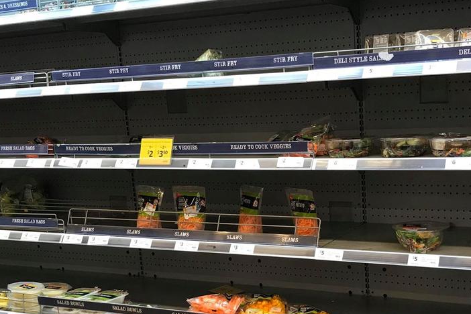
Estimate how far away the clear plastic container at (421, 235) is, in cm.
197.6
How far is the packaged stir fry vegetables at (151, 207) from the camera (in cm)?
261.9
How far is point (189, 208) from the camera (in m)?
2.551
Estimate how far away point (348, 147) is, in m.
2.160
